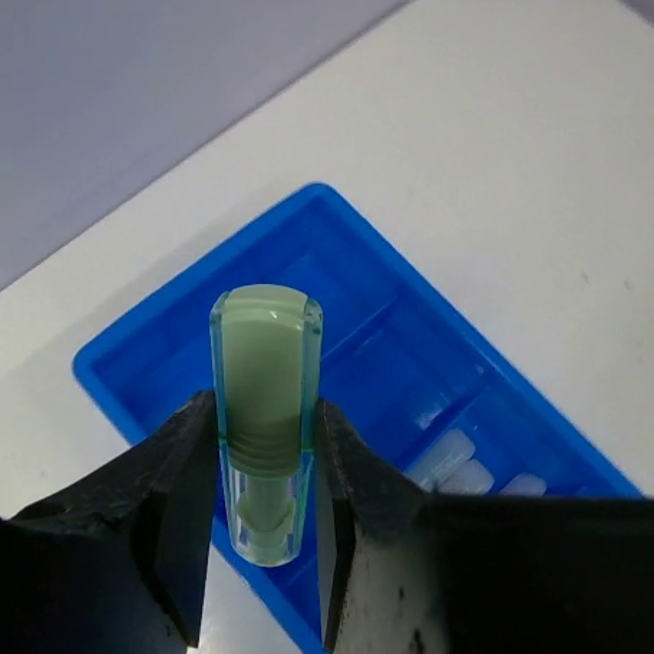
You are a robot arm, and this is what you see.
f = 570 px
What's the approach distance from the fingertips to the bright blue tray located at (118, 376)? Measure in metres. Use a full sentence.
Along the gripper's pointing direction, the bright blue tray located at (118, 376) lies ahead of the fingertips by 0.132 metres.
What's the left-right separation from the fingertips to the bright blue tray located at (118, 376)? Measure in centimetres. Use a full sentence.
Measured left/right from the fingertips, the bright blue tray located at (118, 376) sits 10.4 centimetres to the left.
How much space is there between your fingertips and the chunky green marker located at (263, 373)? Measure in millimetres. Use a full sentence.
Distance from the claw tips to the chunky green marker located at (263, 373) is estimated at 16 millimetres.
